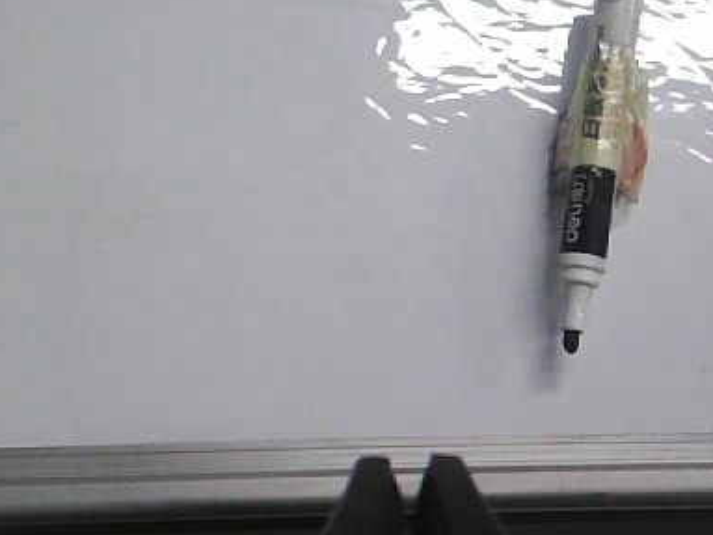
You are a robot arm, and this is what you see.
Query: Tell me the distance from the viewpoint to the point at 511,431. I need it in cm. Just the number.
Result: 28.1
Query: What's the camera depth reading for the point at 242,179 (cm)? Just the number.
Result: 29.9
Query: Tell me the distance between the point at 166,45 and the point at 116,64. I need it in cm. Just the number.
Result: 1.7
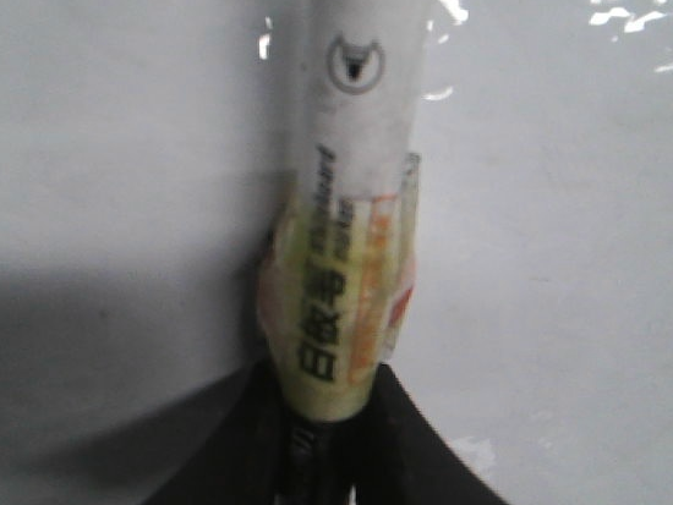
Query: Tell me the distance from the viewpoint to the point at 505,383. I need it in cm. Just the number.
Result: 13.5
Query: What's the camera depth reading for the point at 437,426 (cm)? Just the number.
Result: 13.6
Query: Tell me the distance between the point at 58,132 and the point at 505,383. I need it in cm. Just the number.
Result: 10.2
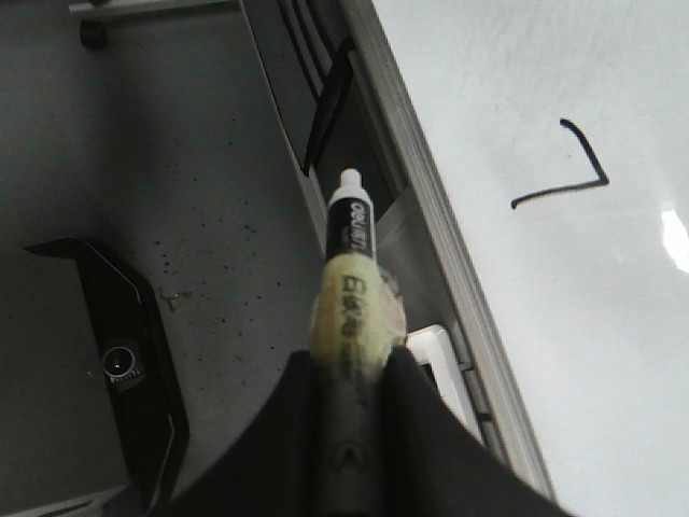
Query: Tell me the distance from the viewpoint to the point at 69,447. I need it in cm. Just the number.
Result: 66.4
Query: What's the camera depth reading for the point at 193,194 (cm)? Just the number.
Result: 114.4
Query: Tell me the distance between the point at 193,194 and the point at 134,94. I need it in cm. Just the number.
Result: 27.3
